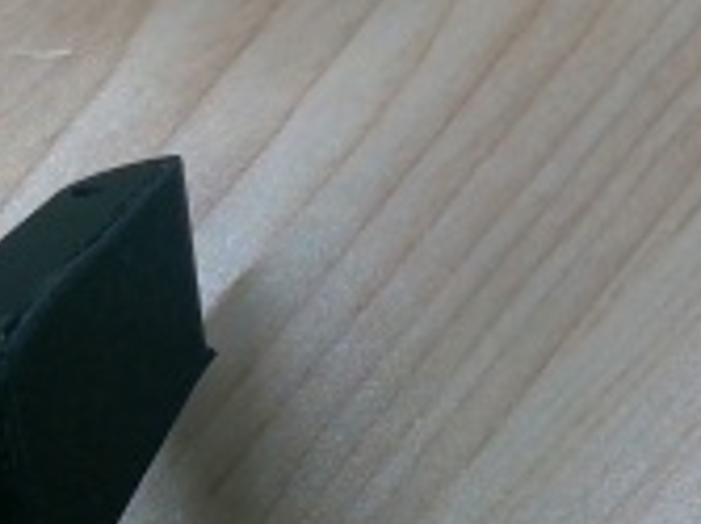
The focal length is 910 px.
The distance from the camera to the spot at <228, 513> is 0.10 metres.
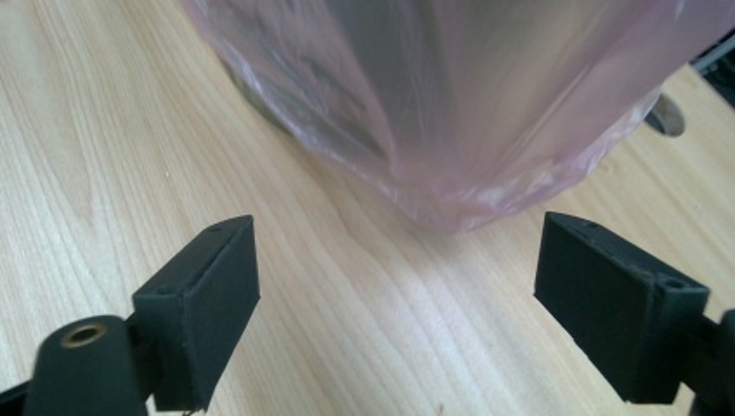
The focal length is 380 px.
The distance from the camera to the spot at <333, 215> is 0.20 metres.
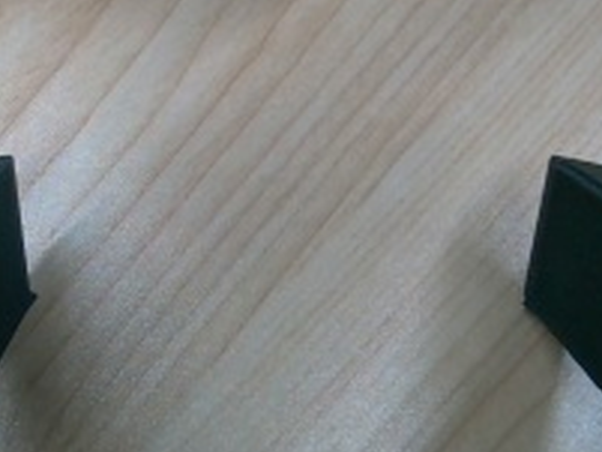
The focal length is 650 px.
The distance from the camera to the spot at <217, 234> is 0.11 metres.
